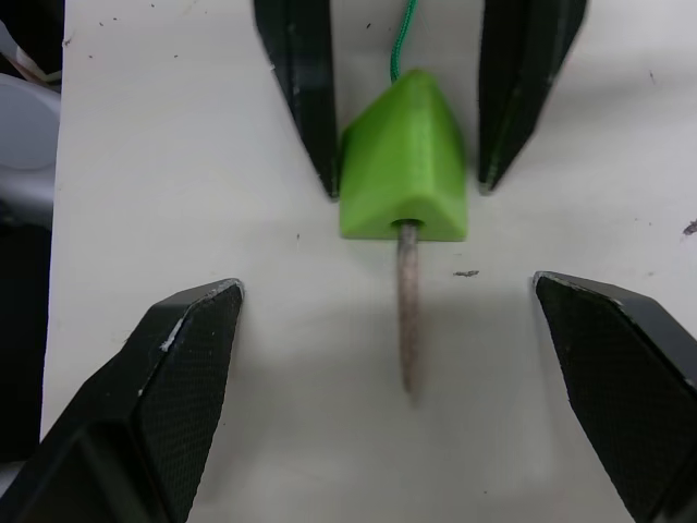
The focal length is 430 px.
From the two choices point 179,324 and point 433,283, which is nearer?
point 179,324

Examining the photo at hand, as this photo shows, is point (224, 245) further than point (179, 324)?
Yes

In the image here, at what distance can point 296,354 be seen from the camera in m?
0.095

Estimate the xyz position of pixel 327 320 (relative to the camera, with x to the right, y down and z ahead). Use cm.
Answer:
(-0.5, 1.4, 9.7)

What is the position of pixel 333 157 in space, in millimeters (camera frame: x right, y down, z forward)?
(-3, -22, 93)

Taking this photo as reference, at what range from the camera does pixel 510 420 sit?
0.090 m

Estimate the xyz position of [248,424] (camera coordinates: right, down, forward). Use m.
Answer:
(-0.021, 0.036, 0.091)

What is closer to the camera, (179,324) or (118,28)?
(179,324)

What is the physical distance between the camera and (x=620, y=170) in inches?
4.20

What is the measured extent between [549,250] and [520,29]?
49 mm

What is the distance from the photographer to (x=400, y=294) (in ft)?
0.323

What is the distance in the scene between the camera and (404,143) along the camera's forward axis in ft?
0.277

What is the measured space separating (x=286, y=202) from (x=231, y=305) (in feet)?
0.095

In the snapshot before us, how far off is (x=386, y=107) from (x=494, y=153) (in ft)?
0.086

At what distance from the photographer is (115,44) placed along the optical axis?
0.120m

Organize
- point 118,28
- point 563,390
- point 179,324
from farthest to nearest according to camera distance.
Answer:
point 118,28 > point 563,390 > point 179,324

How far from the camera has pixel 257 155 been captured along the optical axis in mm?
108

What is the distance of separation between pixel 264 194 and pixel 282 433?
0.056 metres

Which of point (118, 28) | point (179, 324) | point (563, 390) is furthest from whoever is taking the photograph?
point (118, 28)

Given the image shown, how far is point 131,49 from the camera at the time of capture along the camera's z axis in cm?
12.0

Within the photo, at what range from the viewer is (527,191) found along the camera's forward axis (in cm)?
10.5

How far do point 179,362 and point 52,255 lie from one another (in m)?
0.061
